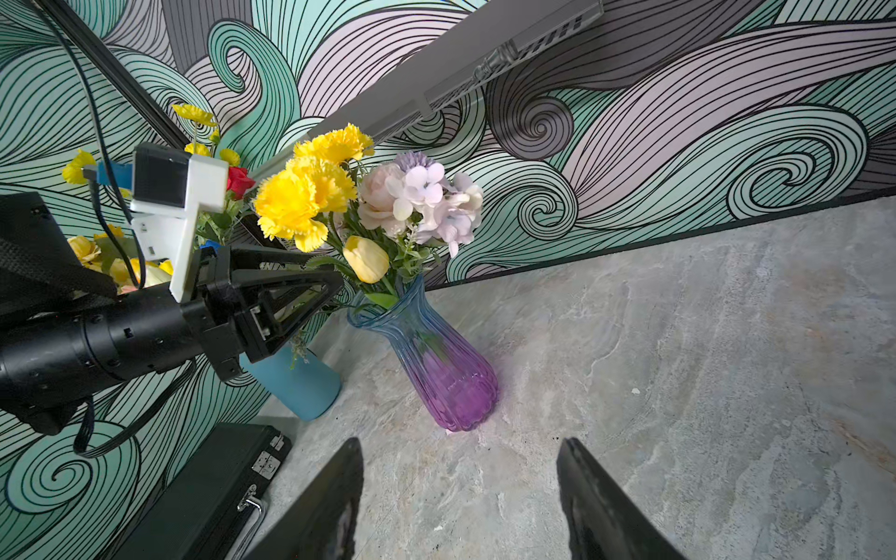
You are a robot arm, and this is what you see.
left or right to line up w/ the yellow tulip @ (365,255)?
left

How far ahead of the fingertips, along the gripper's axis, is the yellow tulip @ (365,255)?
7.3 in

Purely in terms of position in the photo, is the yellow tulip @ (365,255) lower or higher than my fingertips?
higher

